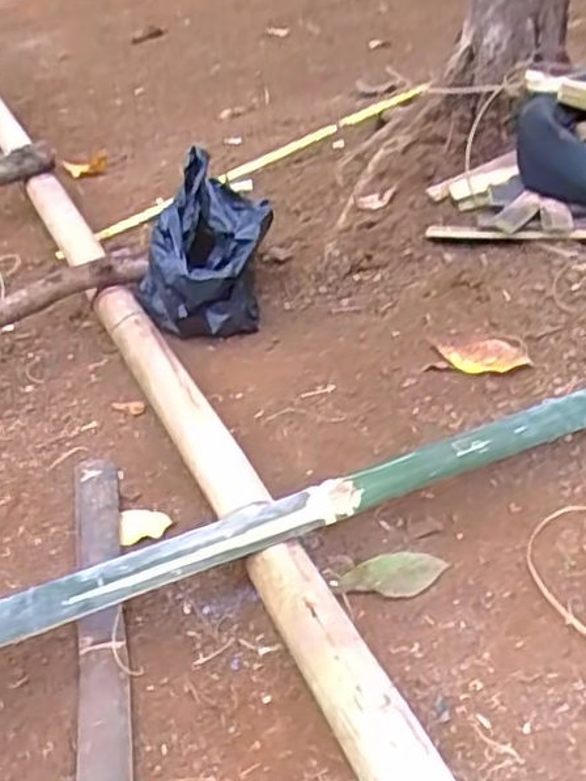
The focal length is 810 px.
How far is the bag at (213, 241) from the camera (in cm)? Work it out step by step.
Endpoints: (207, 151), (182, 339)
Real size ≈ 21.4 cm
Apparent size = √((207 - 182)² + (339 - 151)²) = 190 px
Depth = focal length × real size / apparent size = 810 × 21.4 / 190 = 91.2 cm
